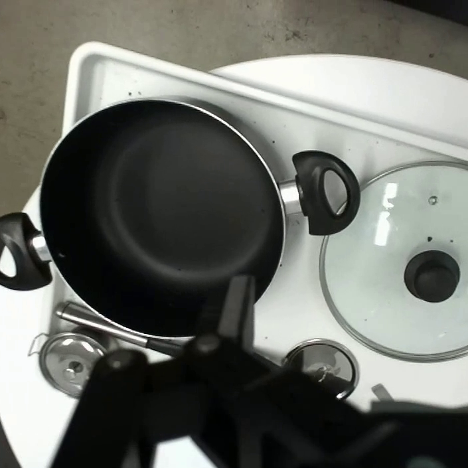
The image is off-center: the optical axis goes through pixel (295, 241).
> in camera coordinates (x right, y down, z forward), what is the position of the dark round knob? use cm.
(15.7, 3.7, 55.1)
